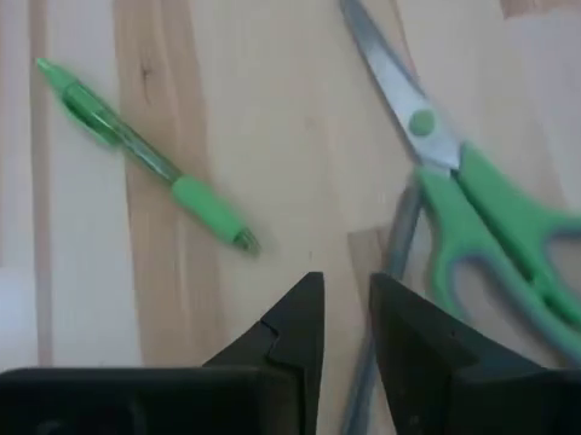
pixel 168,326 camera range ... 16.1 centimetres.
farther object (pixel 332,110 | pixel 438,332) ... Pixel 332,110.
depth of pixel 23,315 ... 17.2 centimetres.
